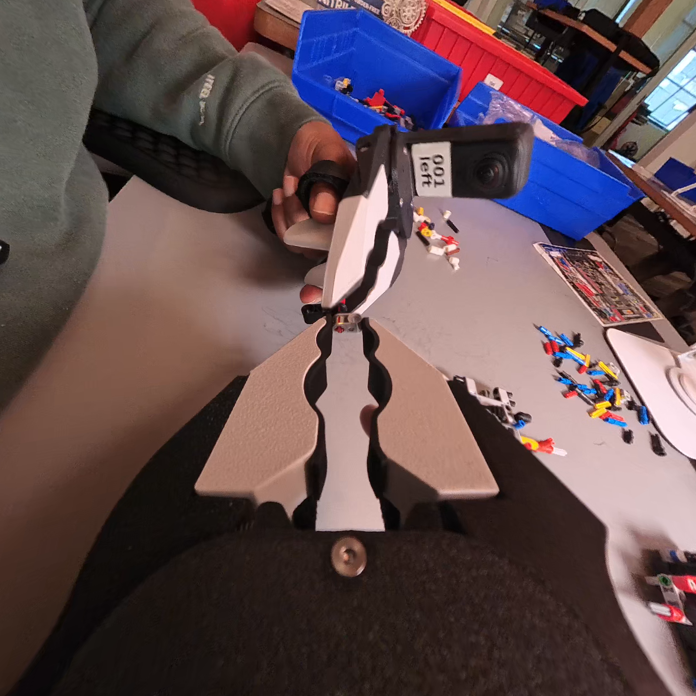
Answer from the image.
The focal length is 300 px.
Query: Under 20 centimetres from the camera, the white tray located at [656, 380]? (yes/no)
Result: No.
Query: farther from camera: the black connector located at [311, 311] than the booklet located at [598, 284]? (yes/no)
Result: No.
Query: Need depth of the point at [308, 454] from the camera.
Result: Approx. 7.1 centimetres.
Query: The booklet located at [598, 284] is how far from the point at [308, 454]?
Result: Approx. 58.8 centimetres.
